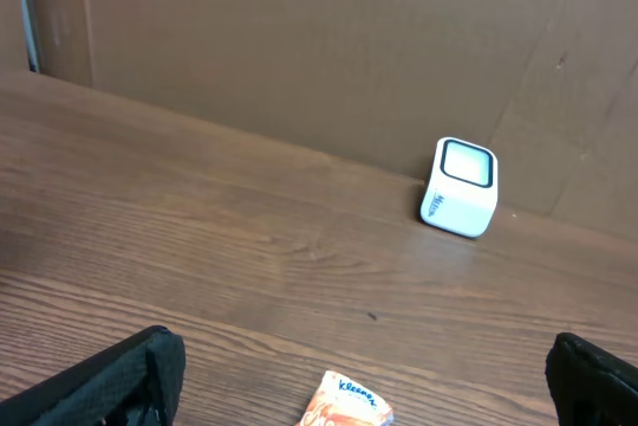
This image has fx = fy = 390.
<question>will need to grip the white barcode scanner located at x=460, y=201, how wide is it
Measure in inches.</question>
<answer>3.4 in</answer>
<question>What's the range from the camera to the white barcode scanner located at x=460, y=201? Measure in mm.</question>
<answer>484 mm</answer>
